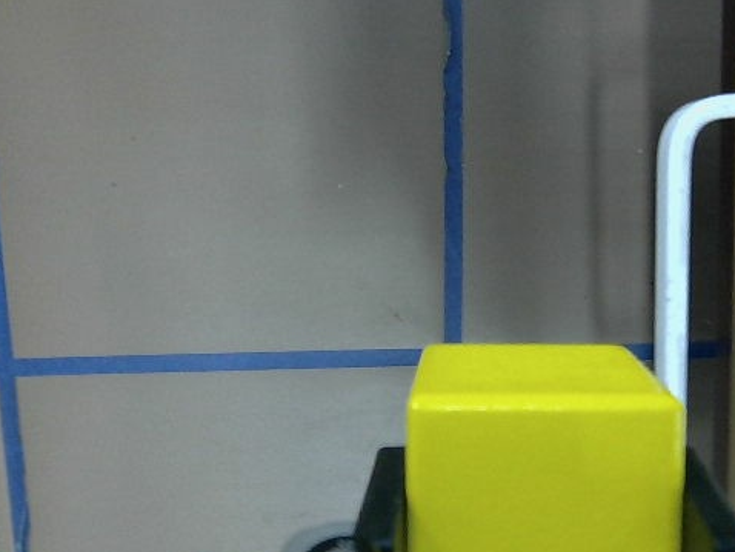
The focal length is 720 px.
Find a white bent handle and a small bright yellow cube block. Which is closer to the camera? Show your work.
White bent handle: at (674, 154), depth ≈ 23.5 cm
Small bright yellow cube block: at (545, 448), depth ≈ 13.4 cm
Depths: 13.4 < 23.5
Closer: small bright yellow cube block
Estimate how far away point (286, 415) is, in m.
0.40
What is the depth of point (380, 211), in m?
0.39
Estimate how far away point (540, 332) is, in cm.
40.4
